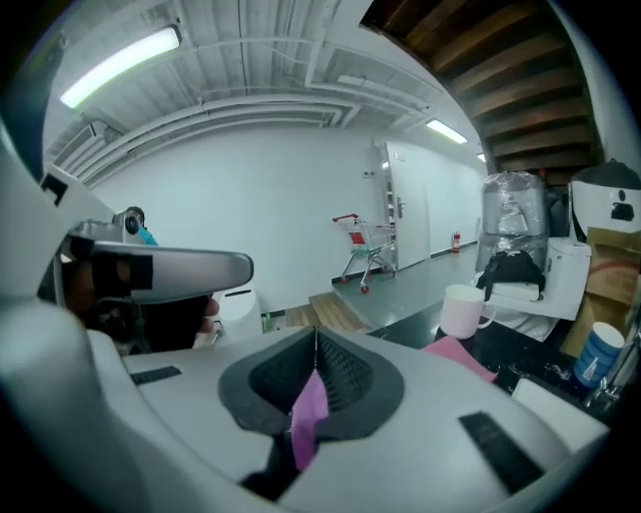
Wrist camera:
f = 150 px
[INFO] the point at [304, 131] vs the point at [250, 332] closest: point at [250, 332]
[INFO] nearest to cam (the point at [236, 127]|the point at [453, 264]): point at [236, 127]
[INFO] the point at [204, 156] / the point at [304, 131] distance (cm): 131
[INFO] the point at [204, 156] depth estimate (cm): 140
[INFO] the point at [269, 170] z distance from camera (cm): 164
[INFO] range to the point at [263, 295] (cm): 180
